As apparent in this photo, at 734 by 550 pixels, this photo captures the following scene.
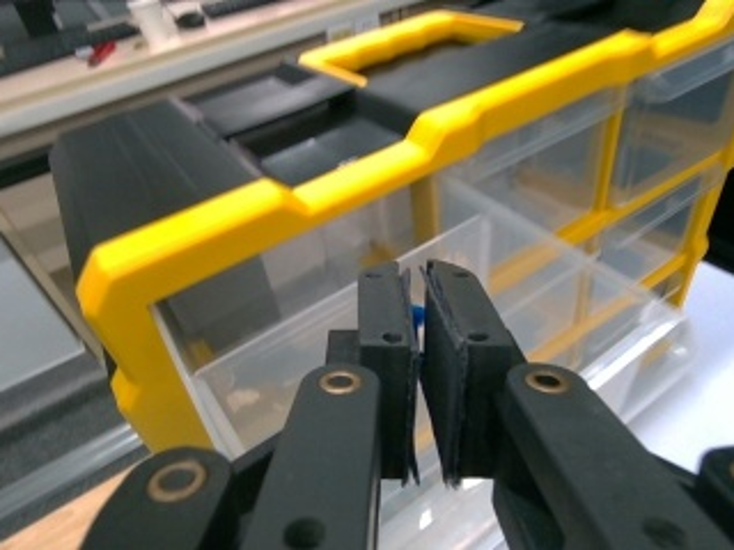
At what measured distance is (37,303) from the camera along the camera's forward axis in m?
1.28

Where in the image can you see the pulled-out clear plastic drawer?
[287, 365]

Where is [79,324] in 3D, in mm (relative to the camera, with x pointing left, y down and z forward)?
(798, 137, 1363)

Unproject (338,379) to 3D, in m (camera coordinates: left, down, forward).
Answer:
(0.004, 0.015, 0.073)

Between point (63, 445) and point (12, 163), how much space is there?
785 millimetres

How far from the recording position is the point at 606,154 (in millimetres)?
268

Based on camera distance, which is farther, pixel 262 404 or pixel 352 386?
pixel 262 404

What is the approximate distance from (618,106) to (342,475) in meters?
0.24

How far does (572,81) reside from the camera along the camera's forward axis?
21.8 cm

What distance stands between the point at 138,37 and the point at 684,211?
4.504 ft

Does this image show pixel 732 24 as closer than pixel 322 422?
No

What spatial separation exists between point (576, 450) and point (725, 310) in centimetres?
54.4

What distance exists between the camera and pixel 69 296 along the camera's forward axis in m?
1.36

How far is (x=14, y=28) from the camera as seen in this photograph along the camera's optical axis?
1489 mm

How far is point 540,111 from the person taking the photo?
214 millimetres

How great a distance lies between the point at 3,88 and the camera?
1.11 m

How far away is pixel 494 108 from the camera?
0.20 meters

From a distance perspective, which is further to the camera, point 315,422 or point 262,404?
point 262,404
